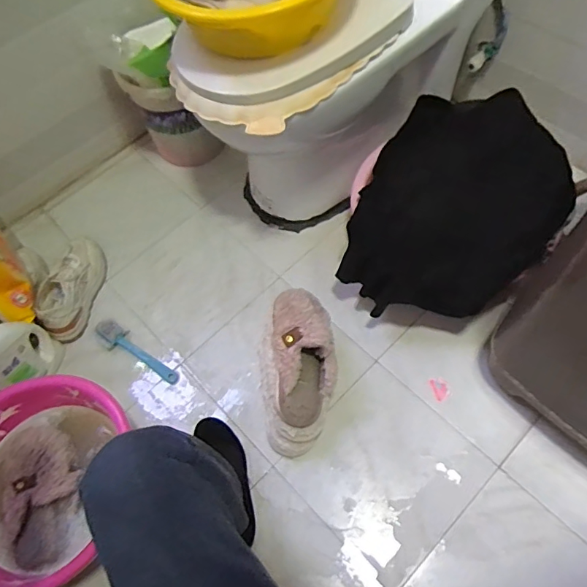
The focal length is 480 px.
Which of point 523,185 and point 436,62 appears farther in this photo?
point 436,62

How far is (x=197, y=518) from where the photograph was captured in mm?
466

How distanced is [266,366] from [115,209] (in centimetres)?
68.7

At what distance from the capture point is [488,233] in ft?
2.953

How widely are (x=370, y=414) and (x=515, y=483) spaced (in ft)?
0.923

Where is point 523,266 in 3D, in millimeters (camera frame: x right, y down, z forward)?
(424, -50, 884)

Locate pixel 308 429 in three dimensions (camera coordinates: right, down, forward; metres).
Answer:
(0.027, 0.248, 0.876)

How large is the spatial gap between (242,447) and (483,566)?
0.468 metres

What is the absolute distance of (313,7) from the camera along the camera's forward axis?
745 mm

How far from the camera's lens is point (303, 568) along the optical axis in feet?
2.725

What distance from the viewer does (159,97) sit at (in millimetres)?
1063

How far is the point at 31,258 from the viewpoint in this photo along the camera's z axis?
45.93 inches

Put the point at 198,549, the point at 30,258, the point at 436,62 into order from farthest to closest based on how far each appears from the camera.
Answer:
1. the point at 30,258
2. the point at 436,62
3. the point at 198,549

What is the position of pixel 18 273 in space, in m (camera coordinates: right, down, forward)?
(-0.550, -0.040, 0.962)

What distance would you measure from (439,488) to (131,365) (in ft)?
2.163

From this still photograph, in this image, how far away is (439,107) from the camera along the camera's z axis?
3.326 feet

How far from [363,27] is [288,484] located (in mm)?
825

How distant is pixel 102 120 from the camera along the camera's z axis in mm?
1257

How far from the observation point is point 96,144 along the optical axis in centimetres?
129.2

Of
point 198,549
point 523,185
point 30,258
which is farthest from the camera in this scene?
point 30,258

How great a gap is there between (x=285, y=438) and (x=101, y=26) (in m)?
0.951

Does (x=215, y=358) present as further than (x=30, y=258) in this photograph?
No

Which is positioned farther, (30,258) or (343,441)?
(30,258)
